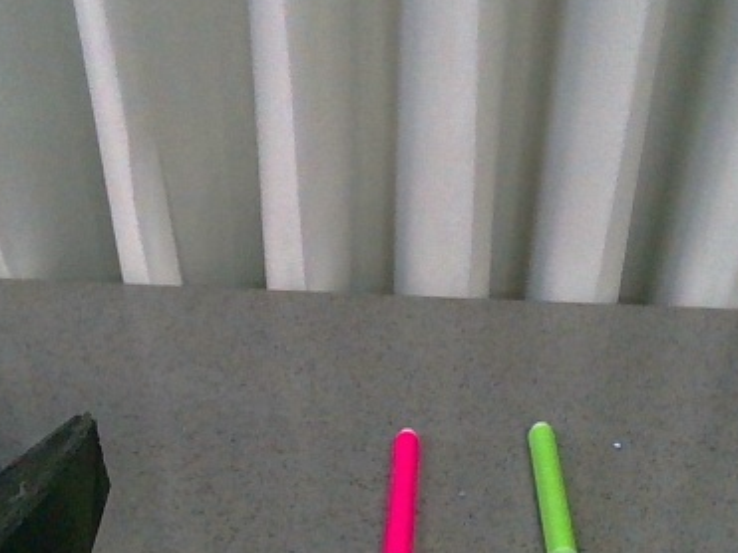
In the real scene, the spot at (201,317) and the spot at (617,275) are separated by 332 mm, point to point.
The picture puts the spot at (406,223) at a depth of 633 mm.
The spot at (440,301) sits 642 mm from the camera.
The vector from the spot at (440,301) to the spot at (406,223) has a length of 68 mm.
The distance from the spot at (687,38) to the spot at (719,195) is 117 mm.
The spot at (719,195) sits 588 mm from the camera.
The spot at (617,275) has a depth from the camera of 641 mm.
